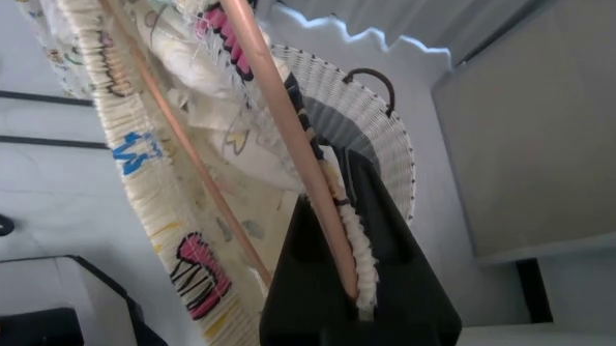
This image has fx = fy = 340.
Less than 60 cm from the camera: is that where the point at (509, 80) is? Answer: no
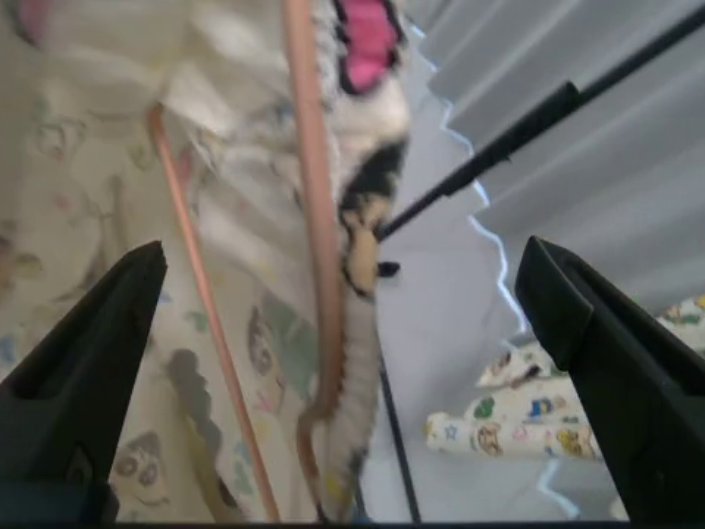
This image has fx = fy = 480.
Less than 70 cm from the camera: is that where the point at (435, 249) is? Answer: no
